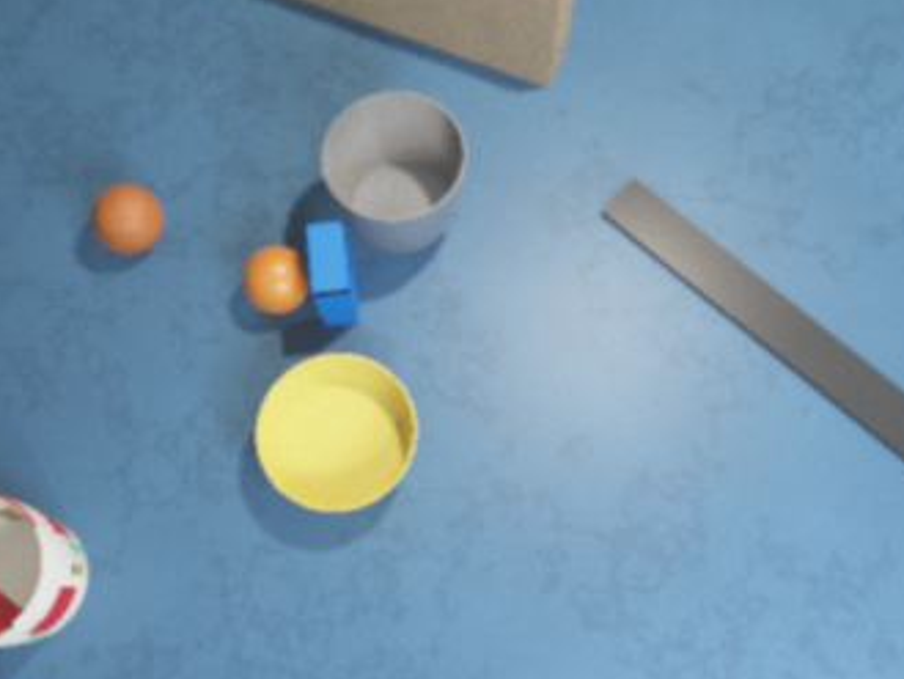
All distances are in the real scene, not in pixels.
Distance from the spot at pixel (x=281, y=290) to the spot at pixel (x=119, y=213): 0.109 m
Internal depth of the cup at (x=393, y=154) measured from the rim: 0.063 m
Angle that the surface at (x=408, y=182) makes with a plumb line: 90°
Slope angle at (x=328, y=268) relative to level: 0°
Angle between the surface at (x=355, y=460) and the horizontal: 0°
